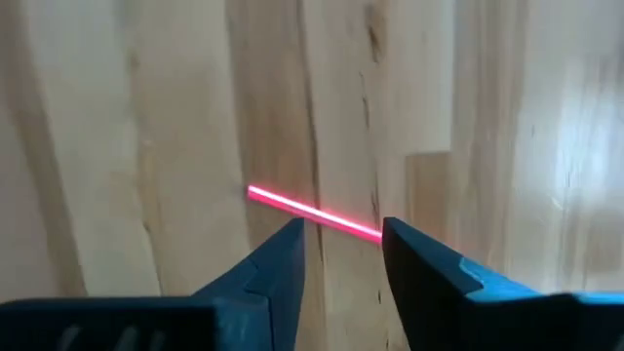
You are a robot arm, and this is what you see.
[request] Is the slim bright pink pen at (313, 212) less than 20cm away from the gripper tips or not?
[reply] Yes
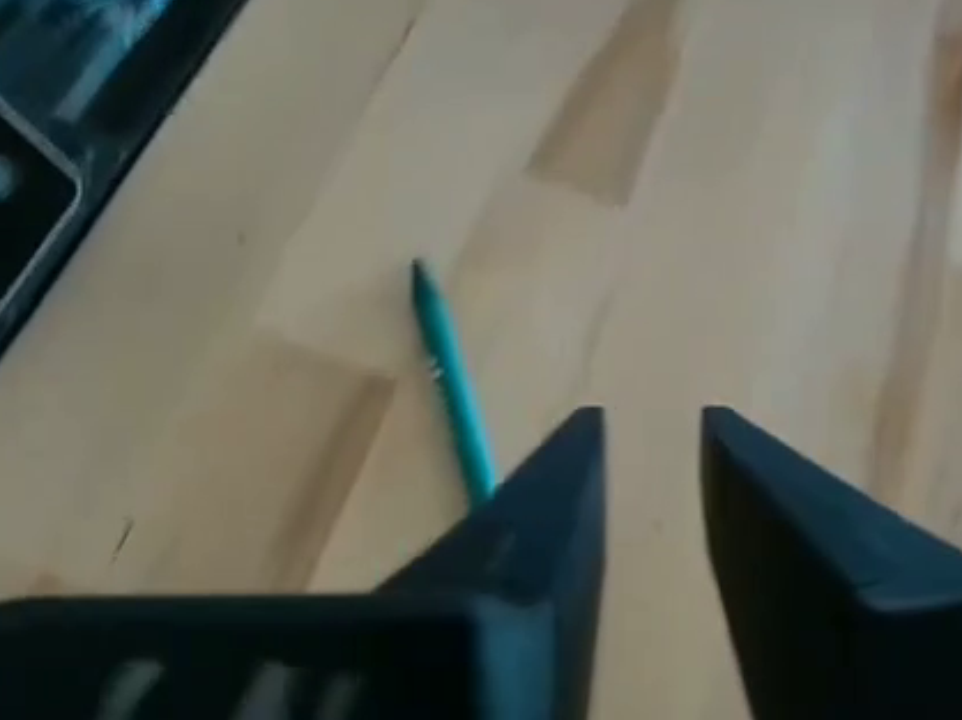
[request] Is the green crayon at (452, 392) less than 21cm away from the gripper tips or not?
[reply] Yes
